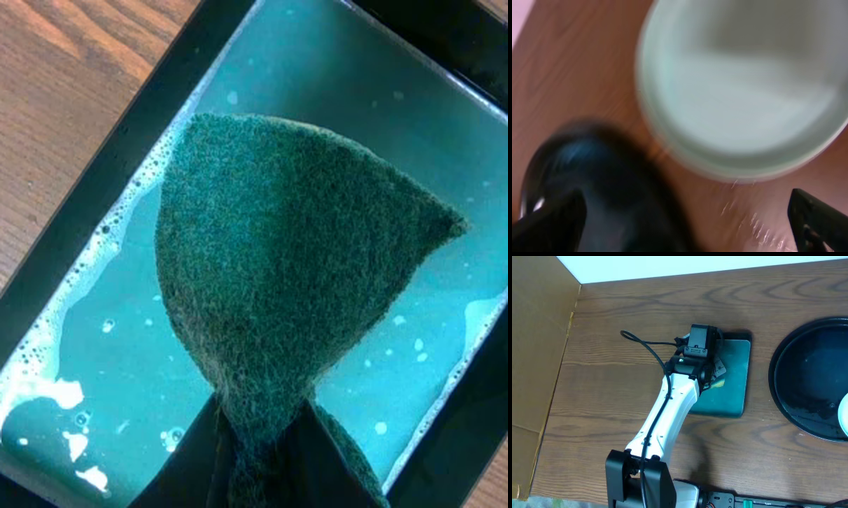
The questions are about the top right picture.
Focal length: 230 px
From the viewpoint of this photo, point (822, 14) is 162 millimeters away.
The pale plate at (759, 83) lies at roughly 191 millimeters from the camera.
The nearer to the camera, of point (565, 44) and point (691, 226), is point (691, 226).
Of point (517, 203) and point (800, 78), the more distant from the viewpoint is point (517, 203).
